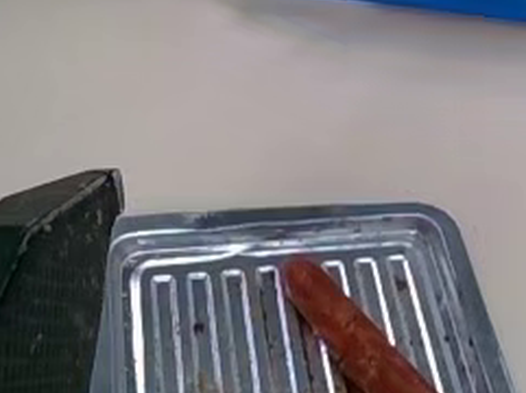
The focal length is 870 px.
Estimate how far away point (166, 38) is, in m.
0.393
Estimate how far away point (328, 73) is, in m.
0.389
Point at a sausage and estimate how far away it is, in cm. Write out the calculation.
Pixel: (369, 361)
Edges: (355, 383), (394, 348)
Apparent span = √((394 − 355)² + (383 − 348)²) = 52 px
Real span ≈ 1.7 cm
Depth = focal length × real span / apparent span = 870 × 1.7 / 52 = 28.4 cm
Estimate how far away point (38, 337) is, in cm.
7.3
